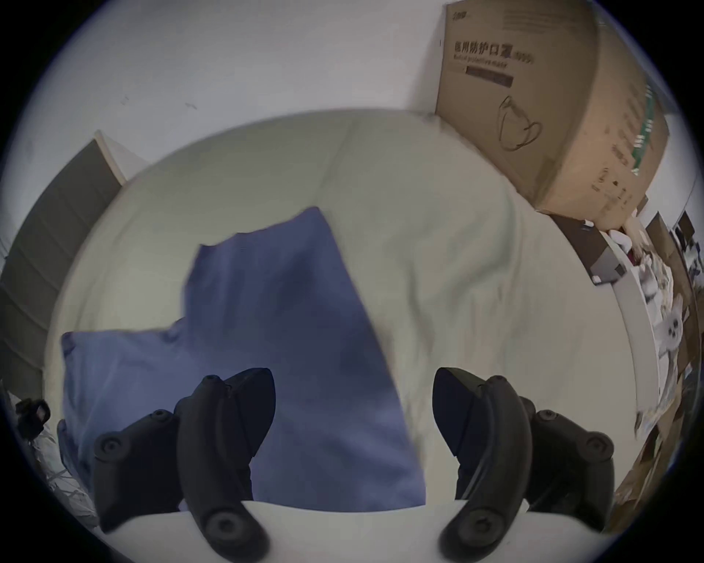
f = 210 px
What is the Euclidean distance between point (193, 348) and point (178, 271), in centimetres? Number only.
11.0

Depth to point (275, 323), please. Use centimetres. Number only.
16.5

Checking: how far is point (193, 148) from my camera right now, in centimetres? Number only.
47.9

